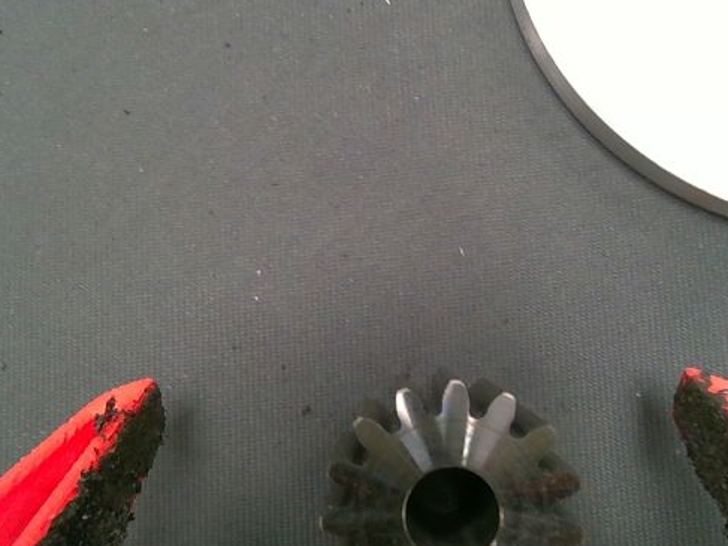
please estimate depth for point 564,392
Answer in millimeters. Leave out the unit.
113

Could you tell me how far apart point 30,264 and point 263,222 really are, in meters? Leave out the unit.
0.049

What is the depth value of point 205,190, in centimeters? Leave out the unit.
12.1

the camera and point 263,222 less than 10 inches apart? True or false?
true

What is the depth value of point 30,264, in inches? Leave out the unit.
4.7

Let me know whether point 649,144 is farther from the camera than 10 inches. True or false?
false

